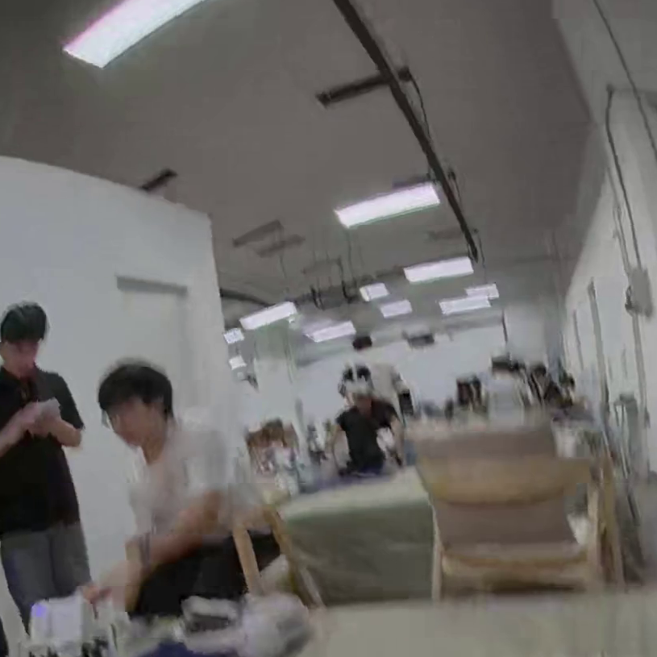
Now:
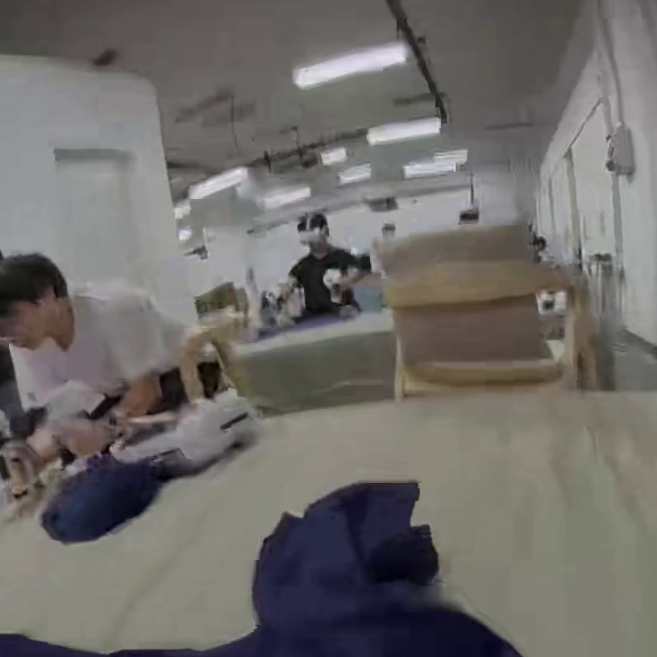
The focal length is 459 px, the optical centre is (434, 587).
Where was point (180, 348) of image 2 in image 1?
[234, 518]
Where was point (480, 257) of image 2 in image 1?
[511, 454]
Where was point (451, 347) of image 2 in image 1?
[484, 532]
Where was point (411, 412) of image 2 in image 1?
[447, 619]
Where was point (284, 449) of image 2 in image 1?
[338, 654]
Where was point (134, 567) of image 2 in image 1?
out of view
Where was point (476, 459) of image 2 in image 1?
out of view
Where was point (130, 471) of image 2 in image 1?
out of view
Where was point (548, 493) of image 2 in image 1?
out of view
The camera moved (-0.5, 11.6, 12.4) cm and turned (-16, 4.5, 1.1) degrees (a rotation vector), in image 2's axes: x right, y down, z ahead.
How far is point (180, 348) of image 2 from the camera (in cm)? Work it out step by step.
Same point in image 1: (234, 518)
Lens distortion: too large to triangulate
Estimated depth ≈ 96.4 cm
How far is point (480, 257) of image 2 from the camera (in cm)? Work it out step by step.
Same point in image 1: (511, 454)
Lens distortion: too large to triangulate
Estimated depth ≈ 86.3 cm
